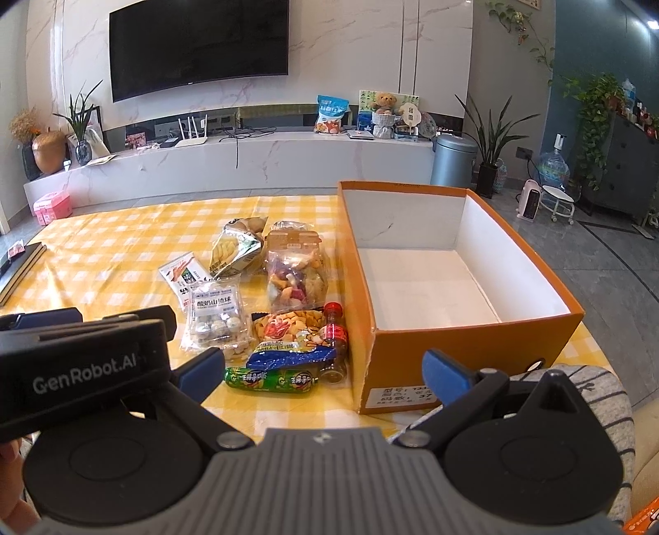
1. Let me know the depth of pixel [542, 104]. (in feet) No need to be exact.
5 ft
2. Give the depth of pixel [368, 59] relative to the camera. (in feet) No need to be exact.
5 ft
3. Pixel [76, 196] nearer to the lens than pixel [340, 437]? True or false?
False
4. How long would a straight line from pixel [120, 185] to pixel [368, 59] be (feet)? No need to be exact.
6 ft
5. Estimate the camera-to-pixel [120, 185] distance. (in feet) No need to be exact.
5 ft
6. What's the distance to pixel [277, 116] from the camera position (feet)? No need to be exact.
6 ft
